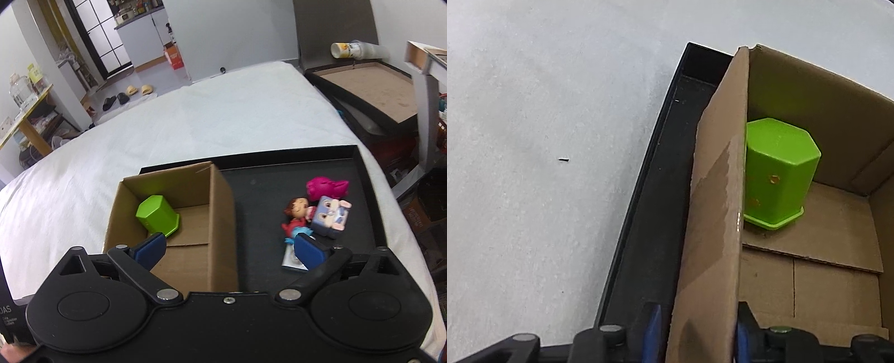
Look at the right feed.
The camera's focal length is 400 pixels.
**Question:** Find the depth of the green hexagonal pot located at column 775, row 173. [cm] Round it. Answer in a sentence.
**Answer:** The range from the camera to the green hexagonal pot located at column 775, row 173 is 21 cm.

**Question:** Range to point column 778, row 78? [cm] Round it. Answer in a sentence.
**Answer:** In camera coordinates, point column 778, row 78 has a depth of 21 cm.

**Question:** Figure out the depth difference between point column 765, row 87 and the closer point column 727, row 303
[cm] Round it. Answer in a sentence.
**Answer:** Point column 765, row 87 is farther from the camera than point column 727, row 303 by 10 cm.

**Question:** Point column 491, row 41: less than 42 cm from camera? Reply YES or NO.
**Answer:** YES

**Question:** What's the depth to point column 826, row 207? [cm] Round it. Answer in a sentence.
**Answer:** Looking through the camera, point column 826, row 207 is about 26 cm away.

